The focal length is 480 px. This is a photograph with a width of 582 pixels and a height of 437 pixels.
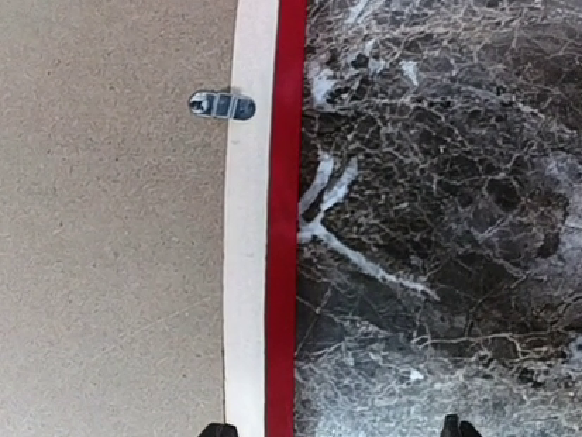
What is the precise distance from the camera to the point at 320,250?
15.8 centimetres

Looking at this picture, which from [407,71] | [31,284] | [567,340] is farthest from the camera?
[31,284]

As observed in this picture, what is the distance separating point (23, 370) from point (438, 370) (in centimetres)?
15.4

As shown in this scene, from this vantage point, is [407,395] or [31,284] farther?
[31,284]

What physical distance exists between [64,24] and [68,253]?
8.8cm

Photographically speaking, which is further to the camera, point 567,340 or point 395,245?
point 395,245

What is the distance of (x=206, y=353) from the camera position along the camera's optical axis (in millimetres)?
156

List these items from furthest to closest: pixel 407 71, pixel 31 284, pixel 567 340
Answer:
pixel 31 284
pixel 407 71
pixel 567 340

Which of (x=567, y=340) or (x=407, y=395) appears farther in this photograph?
(x=407, y=395)

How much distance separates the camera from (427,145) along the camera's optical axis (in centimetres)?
14.1

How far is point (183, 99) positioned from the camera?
0.158m

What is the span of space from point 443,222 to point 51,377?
0.499 feet

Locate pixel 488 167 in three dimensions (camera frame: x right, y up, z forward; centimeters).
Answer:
(5.8, 1.5, 13.3)

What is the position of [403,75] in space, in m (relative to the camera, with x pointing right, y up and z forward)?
(0.035, 0.045, 0.144)

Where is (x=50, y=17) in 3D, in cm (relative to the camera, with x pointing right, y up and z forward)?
(-9.9, 7.9, 16.8)

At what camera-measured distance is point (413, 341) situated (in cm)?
14.3

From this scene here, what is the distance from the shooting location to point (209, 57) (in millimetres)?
156

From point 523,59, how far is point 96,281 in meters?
0.158

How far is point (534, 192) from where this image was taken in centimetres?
12.6

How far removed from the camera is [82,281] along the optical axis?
0.162 meters

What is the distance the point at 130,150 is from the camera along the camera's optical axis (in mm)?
160

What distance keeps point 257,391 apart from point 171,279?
0.151 feet
